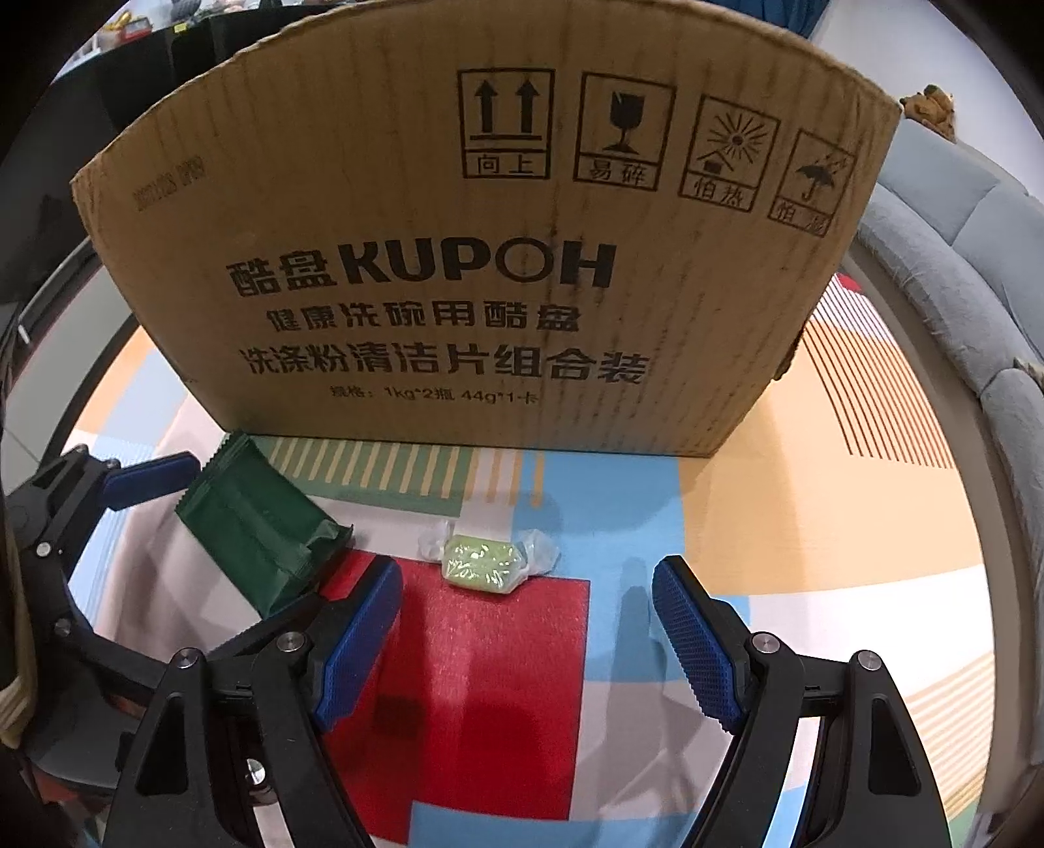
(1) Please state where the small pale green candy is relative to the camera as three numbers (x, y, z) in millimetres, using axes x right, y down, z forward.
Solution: -18, 37, 126
